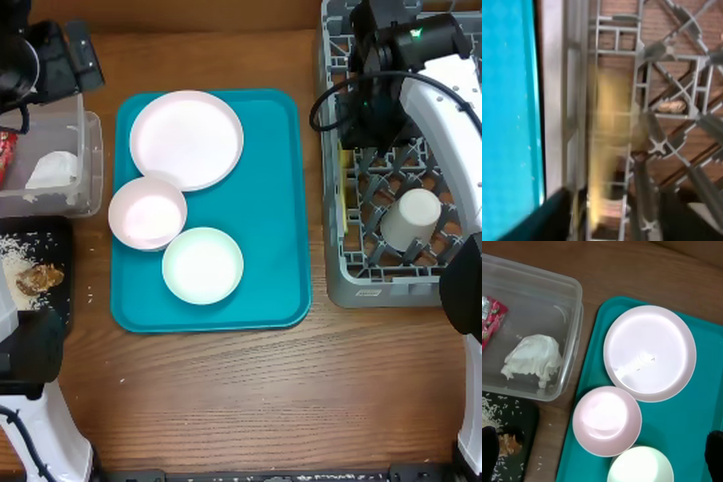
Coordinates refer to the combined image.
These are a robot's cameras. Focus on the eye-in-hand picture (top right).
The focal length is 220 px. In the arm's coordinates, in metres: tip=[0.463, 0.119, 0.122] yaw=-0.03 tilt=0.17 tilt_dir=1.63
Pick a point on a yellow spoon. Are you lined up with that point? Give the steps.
Yellow spoon: pixel (610, 134)
Spot straight below the gripper: (616, 125)
Error right in the picture ≈ -0.006 m
Error up in the picture ≈ -0.008 m
Picture right, in the arm's axes = (cos(yaw), sin(yaw)) = (cos(-0.03), sin(-0.03)) = (1.000, -0.030)
Picture up, in the arm's axes = (-sin(yaw), cos(yaw)) = (0.030, 1.000)
Move = error right × picture right + error up × picture up = -0.006 × (1.000, -0.030) + (-0.008) × (0.030, 1.000) = (-0.006, -0.008) m
Goal = tip + move = (0.463, 0.119) + (-0.006, -0.008) = (0.457, 0.111) m
Distance to move = √((-0.006)² + (-0.008)²) = 0.010 m
Lined up (within 0.02 m)? 0.010 < 0.02, so yes
